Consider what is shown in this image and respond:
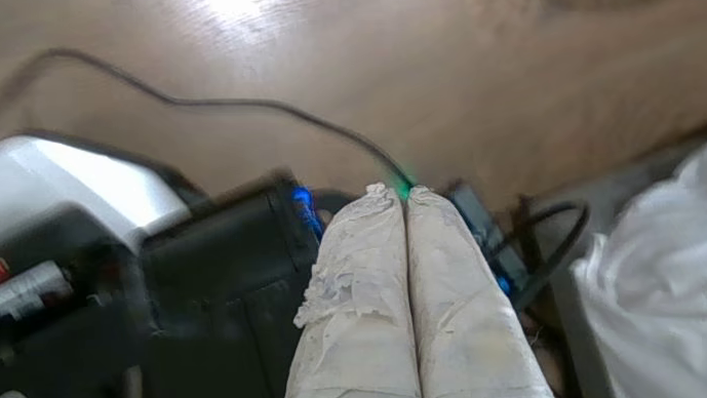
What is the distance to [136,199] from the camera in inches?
30.01

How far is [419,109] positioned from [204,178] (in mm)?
346

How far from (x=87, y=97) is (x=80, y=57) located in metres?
0.06

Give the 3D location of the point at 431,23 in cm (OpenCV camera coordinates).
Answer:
(11.6, -26.3, 101.7)

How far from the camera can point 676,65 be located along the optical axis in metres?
1.08

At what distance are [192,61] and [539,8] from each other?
53.1cm

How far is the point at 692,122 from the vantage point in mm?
1107

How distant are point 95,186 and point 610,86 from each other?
791mm

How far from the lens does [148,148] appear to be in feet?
3.24

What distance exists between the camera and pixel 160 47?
3.176 ft

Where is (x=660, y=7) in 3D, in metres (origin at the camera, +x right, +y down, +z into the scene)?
(0.481, -0.299, 1.065)

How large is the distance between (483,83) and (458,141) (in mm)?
96

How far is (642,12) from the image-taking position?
3.481 feet

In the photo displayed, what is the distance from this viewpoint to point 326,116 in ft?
3.34

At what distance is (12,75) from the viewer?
94.7 cm

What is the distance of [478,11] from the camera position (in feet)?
3.36

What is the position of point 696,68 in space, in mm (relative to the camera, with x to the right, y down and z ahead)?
(553, -210, 1090)

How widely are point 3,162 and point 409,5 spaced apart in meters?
0.60
